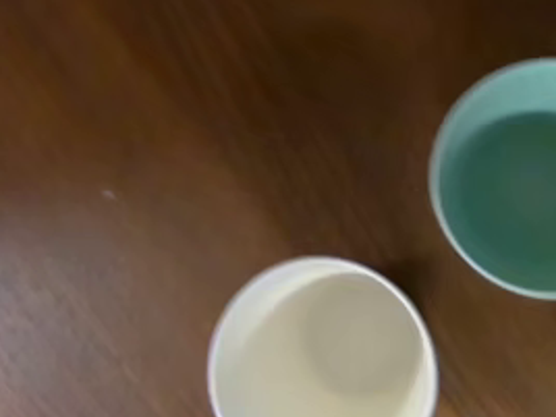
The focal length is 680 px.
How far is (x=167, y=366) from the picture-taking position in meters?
0.327

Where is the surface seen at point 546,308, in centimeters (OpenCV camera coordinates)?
(11.7, 4.3, 27.8)

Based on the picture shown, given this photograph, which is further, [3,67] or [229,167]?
[3,67]

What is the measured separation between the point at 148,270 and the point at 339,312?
3.65 inches

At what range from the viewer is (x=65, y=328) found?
0.343 metres

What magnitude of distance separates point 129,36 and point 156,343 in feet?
0.476

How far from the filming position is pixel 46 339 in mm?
345

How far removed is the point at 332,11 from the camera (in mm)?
311

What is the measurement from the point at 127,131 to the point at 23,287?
90 millimetres

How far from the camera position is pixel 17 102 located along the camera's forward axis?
354 millimetres

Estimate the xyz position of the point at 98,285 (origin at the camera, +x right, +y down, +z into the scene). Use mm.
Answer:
(-82, 37, 338)

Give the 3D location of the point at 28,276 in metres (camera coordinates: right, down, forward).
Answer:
(-0.117, 0.033, 0.349)

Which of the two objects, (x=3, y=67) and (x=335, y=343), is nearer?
(x=335, y=343)

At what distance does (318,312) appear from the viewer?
0.307 m

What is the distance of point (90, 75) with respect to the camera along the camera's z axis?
13.55 inches

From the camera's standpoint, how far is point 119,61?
340 mm

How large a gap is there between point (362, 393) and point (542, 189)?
0.121 meters

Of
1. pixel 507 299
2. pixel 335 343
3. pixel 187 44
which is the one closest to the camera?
pixel 507 299

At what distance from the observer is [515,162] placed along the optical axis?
0.283 metres

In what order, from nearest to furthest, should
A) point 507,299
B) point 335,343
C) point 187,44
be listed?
1. point 507,299
2. point 335,343
3. point 187,44

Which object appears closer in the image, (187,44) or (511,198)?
(511,198)

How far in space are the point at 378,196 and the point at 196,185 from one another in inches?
3.37

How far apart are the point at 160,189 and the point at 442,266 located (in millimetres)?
136
